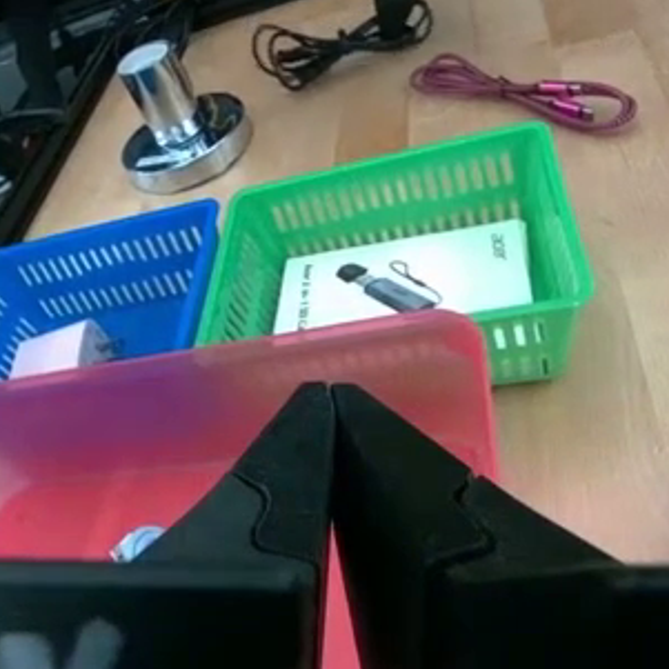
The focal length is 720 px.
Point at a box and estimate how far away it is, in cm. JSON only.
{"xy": [454, 272], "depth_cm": 32.5}
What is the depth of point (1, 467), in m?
0.35
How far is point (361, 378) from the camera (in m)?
0.27
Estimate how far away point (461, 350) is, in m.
0.25
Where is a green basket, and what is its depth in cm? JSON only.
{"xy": [478, 178], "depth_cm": 33.6}
